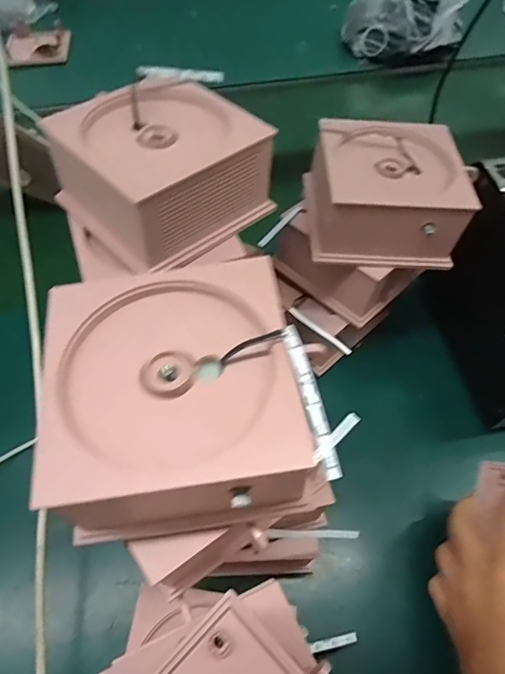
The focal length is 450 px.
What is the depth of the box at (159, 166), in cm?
29.0
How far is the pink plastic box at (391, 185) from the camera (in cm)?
36.2
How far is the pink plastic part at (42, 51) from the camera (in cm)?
79.2
